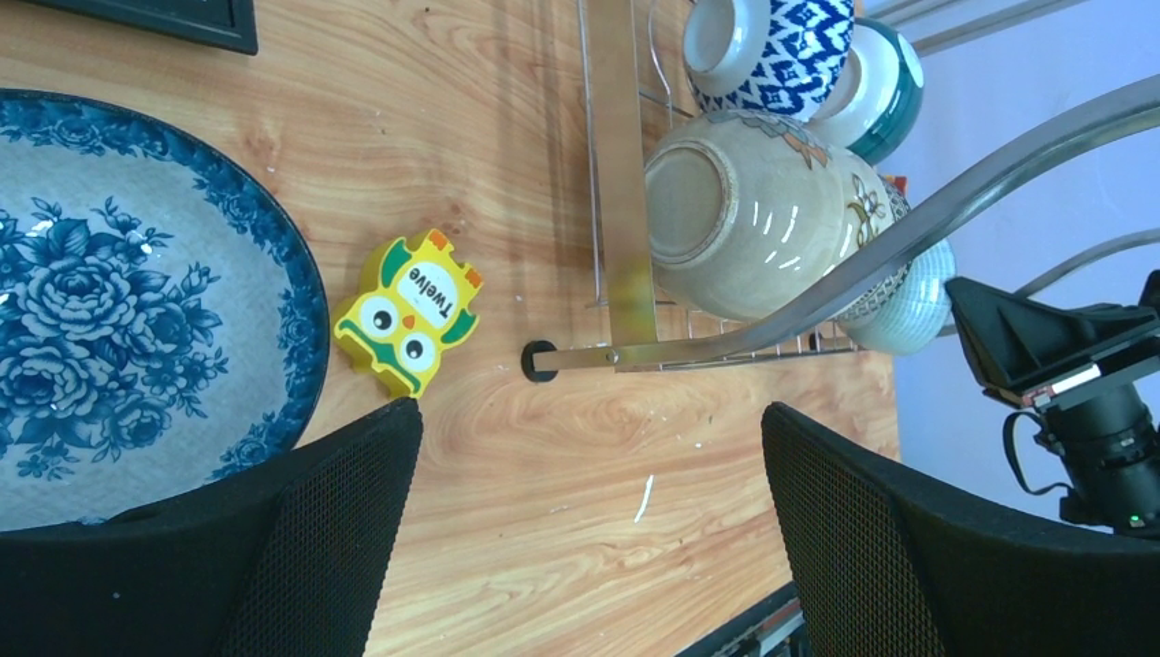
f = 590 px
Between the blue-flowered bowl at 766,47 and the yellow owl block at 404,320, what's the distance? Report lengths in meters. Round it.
0.25
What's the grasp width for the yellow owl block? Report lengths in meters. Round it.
0.05
